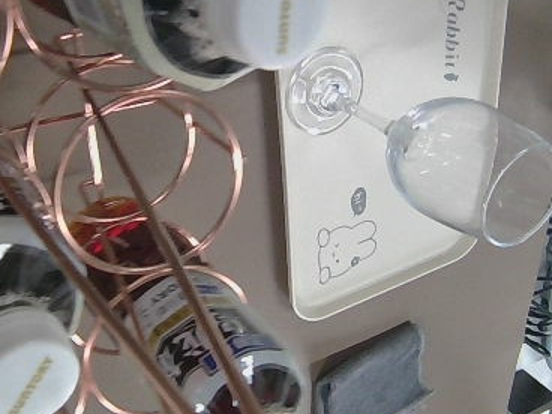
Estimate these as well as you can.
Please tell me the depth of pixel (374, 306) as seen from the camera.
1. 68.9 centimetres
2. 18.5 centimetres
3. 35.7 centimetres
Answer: 1
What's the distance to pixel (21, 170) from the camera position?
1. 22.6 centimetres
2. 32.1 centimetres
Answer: 2
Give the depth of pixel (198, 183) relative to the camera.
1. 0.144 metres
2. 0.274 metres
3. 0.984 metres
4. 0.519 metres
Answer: 4
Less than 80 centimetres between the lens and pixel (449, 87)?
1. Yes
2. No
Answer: 1
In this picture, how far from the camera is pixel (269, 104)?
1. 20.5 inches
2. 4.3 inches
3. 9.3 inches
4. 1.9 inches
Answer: 1
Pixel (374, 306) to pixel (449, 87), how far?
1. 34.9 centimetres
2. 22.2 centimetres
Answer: 2
